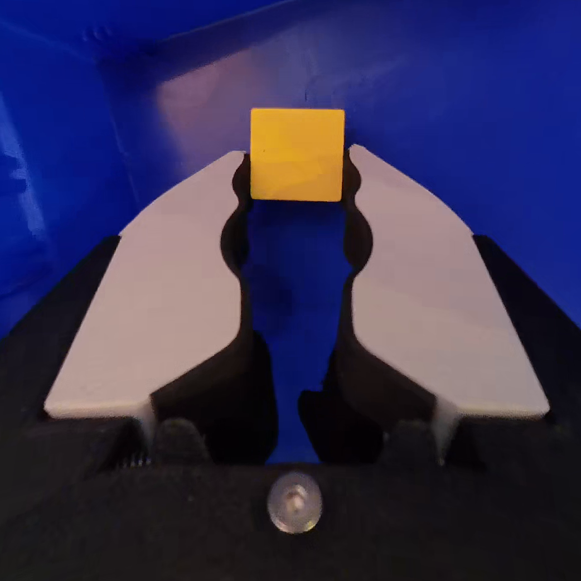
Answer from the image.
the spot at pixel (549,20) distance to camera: 0.132 m
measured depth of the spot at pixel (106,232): 0.145 m
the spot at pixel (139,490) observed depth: 0.056 m
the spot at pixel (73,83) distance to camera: 0.134 m
